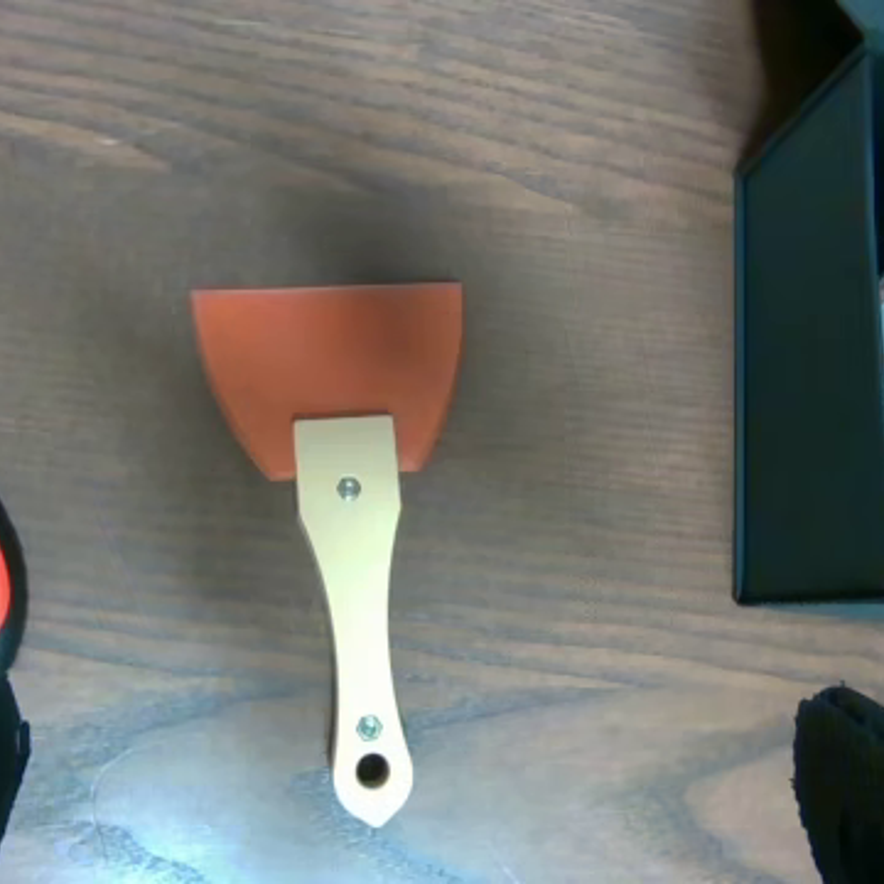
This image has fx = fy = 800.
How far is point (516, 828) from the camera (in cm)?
26.2
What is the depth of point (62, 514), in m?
0.263
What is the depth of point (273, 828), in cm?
25.1
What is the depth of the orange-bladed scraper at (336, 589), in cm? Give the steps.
Actual span ≈ 17.1 cm
Edge pixels: (327, 289), (343, 804)
Span in pixels = sqrt((343 - 327)^2 + (804 - 289)^2) = 515 px
Distance = focal length * actual span / span in pixels = 800 * 17.1 / 515 = 26.6 cm
